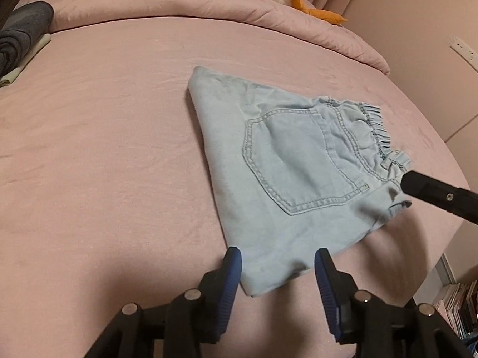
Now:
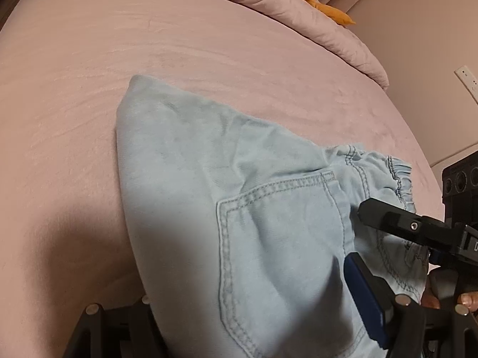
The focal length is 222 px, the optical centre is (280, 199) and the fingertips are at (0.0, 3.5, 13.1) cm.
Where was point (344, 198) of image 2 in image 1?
[324, 122]
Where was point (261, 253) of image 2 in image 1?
[271, 140]
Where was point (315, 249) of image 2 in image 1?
[302, 138]
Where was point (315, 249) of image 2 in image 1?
[302, 137]
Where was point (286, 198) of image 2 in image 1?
[283, 115]
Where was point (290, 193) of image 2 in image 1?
[286, 114]
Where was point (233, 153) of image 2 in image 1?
[252, 99]
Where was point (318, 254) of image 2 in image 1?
[304, 140]
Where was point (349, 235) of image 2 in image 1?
[330, 144]
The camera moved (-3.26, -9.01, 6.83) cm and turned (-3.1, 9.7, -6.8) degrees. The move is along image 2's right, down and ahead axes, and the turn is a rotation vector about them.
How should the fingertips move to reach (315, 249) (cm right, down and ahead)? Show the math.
Same point in image 1: (302, 138)
Lens distortion: small
Without the rotation = (302, 138) rotated by (3.1, -9.7, 6.8) degrees = (272, 126)
Parallax in y = 126 − 249 = -123 px
Pixels from centre = 126 − 199 = -73 px
Depth = (focal length × move down − pixels from centre × move ahead) ÷ parallax = (222 × (-9.01) − (-73) × 6.83) ÷ (-123) = (-2000.22 − (-498.59)) ÷ (-123) = -1501.63 ÷ (-123) = 12.2 cm
Right of the camera = (x − centre x) × depth ÷ focal length = (315 − 280) × 12.2 ÷ 222 = 1.9 cm
Down from the camera = (y − centre y) × depth ÷ focal length = (249 − 199) × 12.2 ÷ 222 = 2.7 cm
From the fingertips = (right, down, depth) − fingertips = (1.9, 2.7, 12.2) − (0.0, 3.5, 13.1) = (1.9, -0.8, -0.9) cm
Would closing now pinch that exact spot? maybe
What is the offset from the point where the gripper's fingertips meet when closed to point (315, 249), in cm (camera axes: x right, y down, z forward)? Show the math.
Same point in image 1: (302, 137)
Lens distortion: small
Without the rotation = (302, 137) rotated by (3.1, -9.7, 6.8) degrees = (272, 125)
Parallax in y = 125 − 249 = -124 px
Pixels from centre = 125 − 199 = -74 px
Depth = (focal length × move down − pixels from centre × move ahead) ÷ parallax = (222 × (-9.01) − (-74) × 6.83) ÷ (-124) = (-2000.22 − (-505.42)) ÷ (-124) = -1494.8 ÷ (-124) = 12.1 cm
Right of the camera = (x − centre x) × depth ÷ focal length = (315 − 280) × 12.1 ÷ 222 = 1.9 cm
Down from the camera = (y − centre y) × depth ÷ focal length = (249 − 199) × 12.1 ÷ 222 = 2.7 cm
From the fingertips = (right, down, depth) − fingertips = (1.9, 2.7, 12.1) − (0.0, 3.5, 13.1) = (1.9, -0.8, -1.0) cm
Would closing now pinch that exact spot? yes
